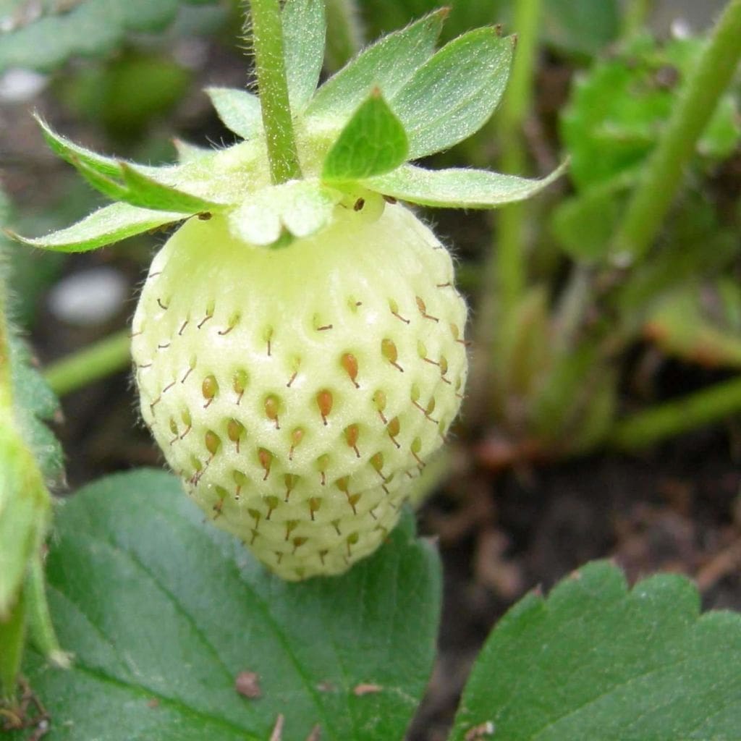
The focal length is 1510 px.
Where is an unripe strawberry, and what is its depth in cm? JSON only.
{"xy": [308, 284], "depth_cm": 10.7}
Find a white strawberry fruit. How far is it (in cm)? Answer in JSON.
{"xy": [302, 379], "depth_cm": 10.6}
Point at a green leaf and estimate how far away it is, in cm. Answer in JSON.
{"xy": [165, 179], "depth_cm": 10.9}
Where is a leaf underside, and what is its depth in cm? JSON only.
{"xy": [458, 187], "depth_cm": 10.9}
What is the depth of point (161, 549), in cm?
13.3
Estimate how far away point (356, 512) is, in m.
0.115
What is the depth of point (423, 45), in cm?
11.6
